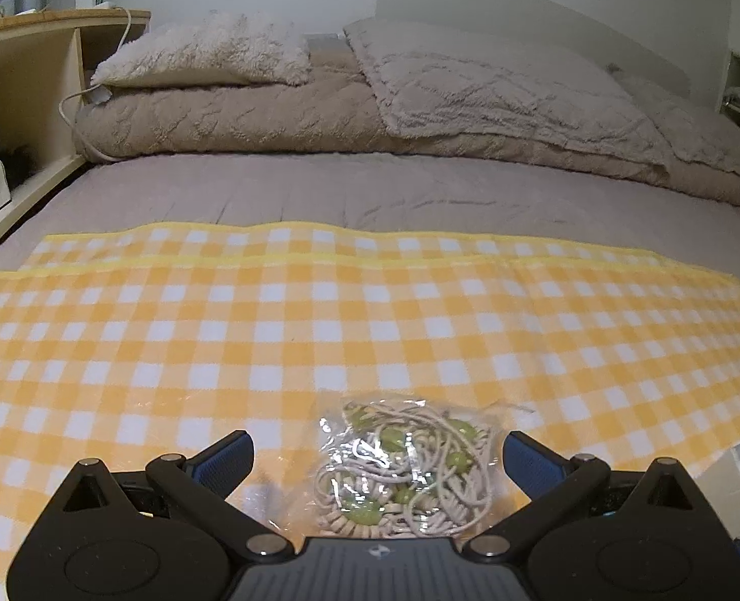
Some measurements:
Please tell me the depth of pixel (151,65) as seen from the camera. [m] About 0.443 meters
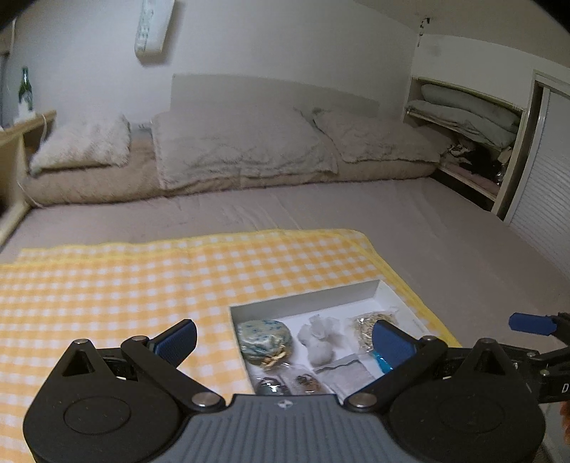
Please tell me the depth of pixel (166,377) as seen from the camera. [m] About 0.069 meters
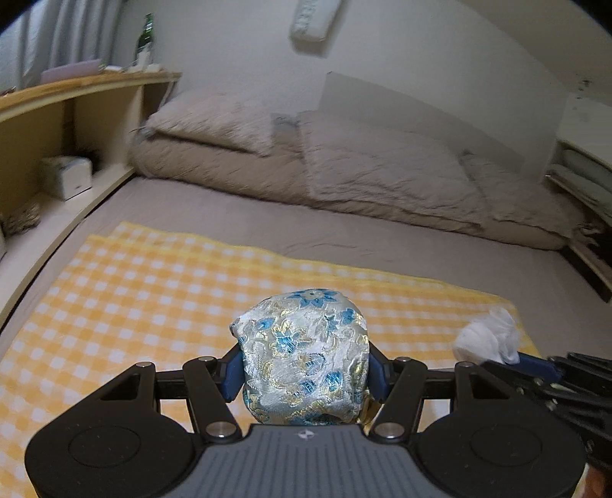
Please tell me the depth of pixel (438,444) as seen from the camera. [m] About 0.052 meters
